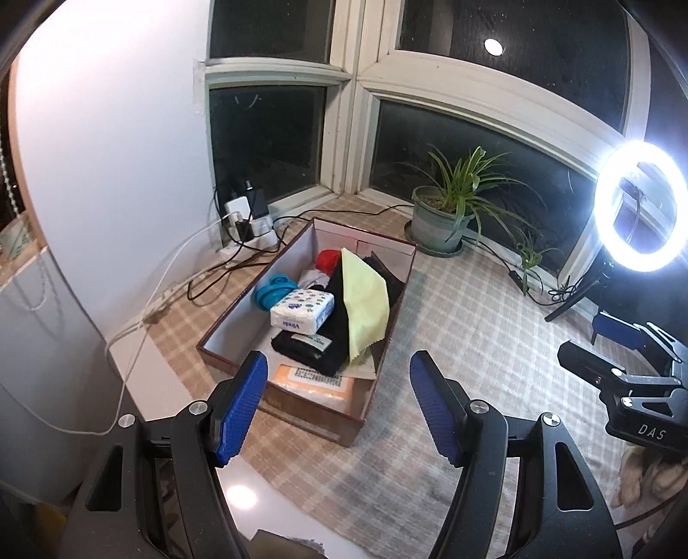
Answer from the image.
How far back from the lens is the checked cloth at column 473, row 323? The checked cloth at column 473, row 323 sits 445 millimetres from the camera.
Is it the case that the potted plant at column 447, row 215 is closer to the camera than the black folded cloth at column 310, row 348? No.
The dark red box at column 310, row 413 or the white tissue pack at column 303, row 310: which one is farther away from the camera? Of the dark red box at column 310, row 413 and the white tissue pack at column 303, row 310, the more distant from the viewpoint is the white tissue pack.
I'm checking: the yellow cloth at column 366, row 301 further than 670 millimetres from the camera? No.
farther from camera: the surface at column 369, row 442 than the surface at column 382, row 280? No.
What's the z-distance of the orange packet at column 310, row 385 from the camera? The range from the camera to the orange packet at column 310, row 385 is 258 millimetres.
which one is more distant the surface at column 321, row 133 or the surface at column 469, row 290 Of the surface at column 321, row 133 and the surface at column 469, row 290, the one sitting further away is the surface at column 321, row 133.
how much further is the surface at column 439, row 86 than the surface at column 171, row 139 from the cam Taking the surface at column 171, row 139 as the reference, the surface at column 439, row 86 is farther away by 153 millimetres.
